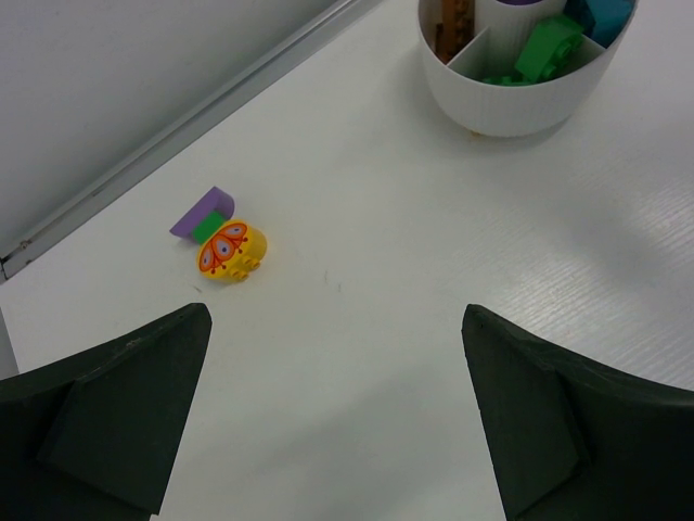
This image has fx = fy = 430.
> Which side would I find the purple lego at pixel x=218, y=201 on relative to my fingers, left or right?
left
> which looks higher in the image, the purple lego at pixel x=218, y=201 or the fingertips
the purple lego at pixel x=218, y=201
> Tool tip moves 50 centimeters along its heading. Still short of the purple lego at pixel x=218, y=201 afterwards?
no
